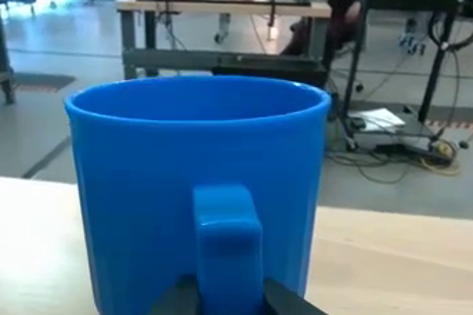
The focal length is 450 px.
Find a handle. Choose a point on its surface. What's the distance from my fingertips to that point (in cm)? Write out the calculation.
Where the fingertips would meet: at (237, 294), depth: about 10.9 cm
Handle: at (226, 217), depth: about 9.1 cm
Forward = object depth - fingertip depth = 9.1 - 10.9 = -1.8 cm
Right of the fingertips: about -0.4 cm
Down from the fingertips: about -1.9 cm
Straight-line distance = sqrt(forward^2 + right^2 + down^2) = sqrt((-1.8)^2 + (-0.4)^2 + (-1.9)^2) = 2.6 cm
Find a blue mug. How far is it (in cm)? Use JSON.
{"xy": [198, 145], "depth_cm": 10.8}
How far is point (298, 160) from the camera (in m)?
0.120
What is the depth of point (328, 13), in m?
2.286
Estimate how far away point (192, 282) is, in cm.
9.9
